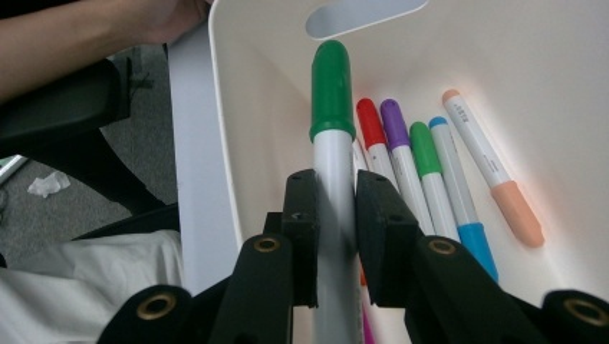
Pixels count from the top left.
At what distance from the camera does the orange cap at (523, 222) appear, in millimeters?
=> It's about 211 millimeters away.
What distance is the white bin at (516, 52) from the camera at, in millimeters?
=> It's roughly 205 millimeters from the lens.
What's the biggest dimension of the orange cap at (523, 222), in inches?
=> I'd say 1.8 inches.
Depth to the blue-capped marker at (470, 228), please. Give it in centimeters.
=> Roughly 21.2 centimeters.
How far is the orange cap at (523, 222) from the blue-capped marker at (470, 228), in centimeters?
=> It's about 3.6 centimeters.
